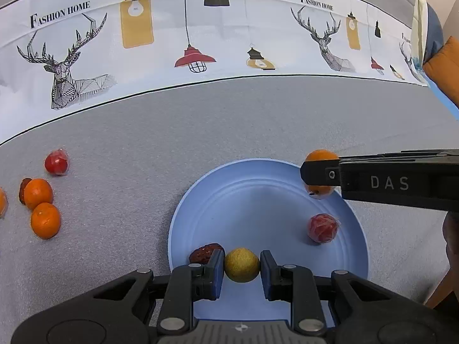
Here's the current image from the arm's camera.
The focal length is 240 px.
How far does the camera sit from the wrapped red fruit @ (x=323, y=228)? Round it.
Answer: 23 centimetres.
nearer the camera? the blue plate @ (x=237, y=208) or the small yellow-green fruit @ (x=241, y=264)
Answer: The small yellow-green fruit.
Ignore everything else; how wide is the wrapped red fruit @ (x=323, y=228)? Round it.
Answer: 3 centimetres.
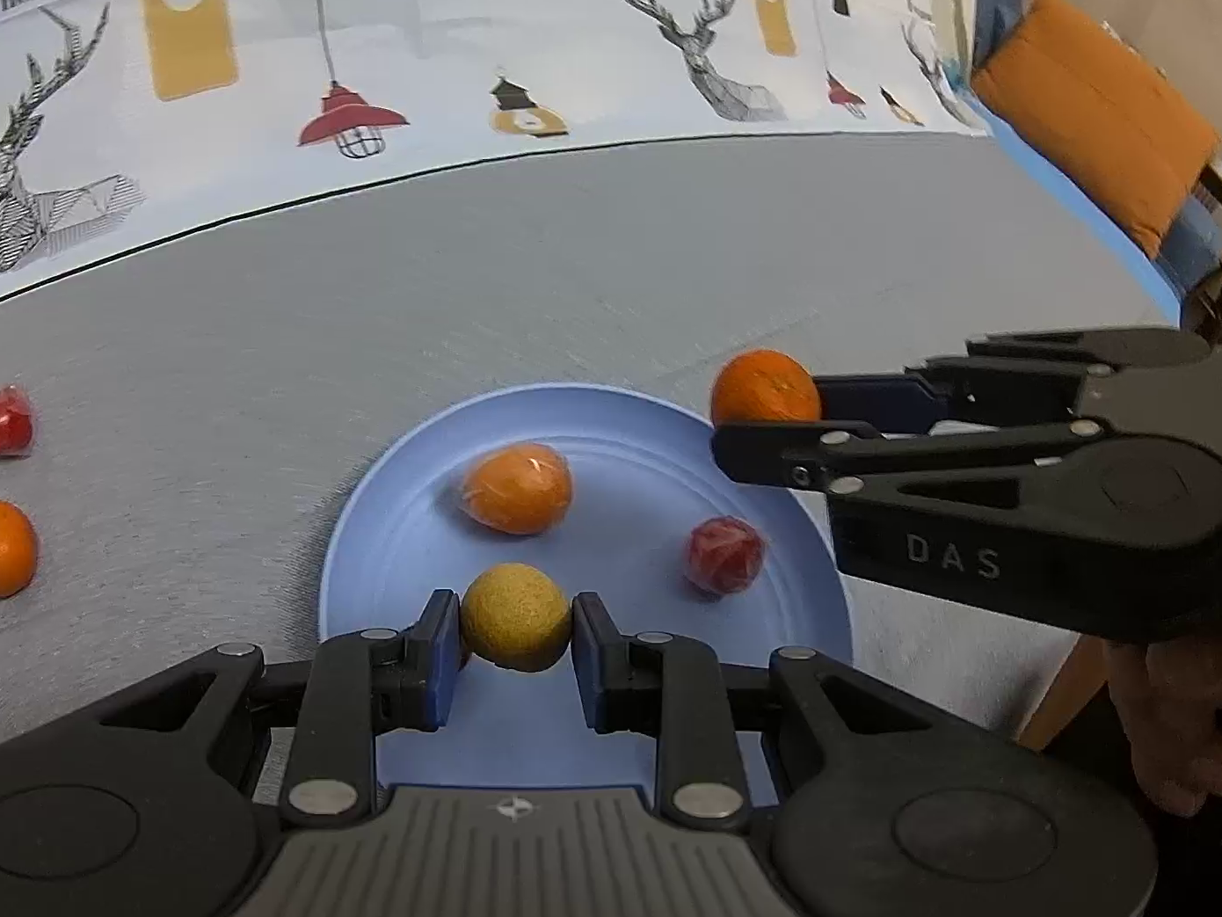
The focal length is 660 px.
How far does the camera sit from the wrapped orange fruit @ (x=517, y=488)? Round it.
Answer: 24 centimetres.
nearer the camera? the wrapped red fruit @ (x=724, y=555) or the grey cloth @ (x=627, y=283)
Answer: The wrapped red fruit.
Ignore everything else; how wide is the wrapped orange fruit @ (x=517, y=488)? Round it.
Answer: 4 centimetres.
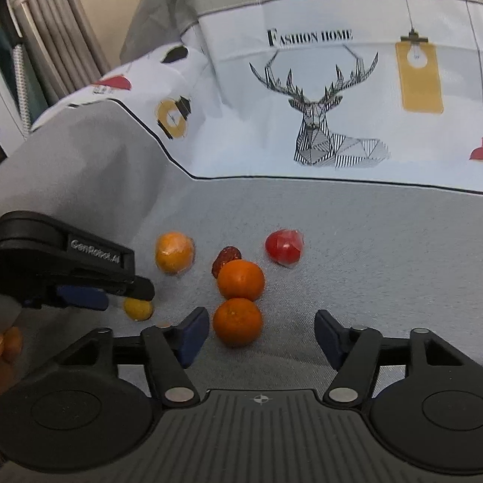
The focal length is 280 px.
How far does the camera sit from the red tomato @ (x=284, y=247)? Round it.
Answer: 23 centimetres.
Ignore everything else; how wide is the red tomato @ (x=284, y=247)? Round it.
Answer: 3 centimetres.
